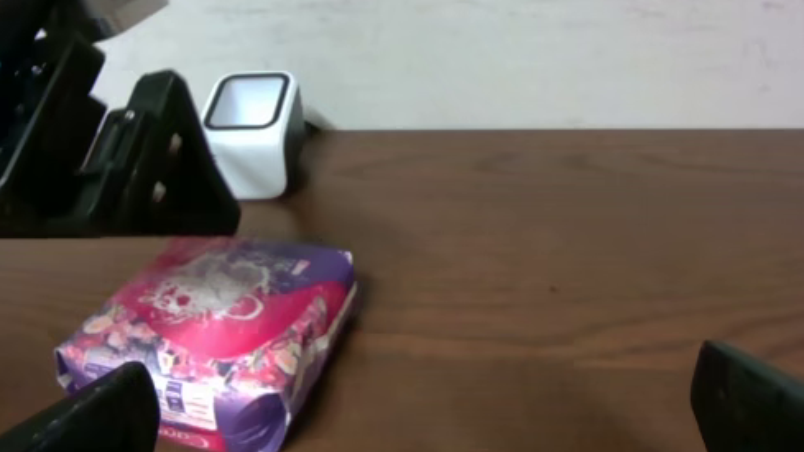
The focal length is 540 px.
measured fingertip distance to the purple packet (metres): 0.20
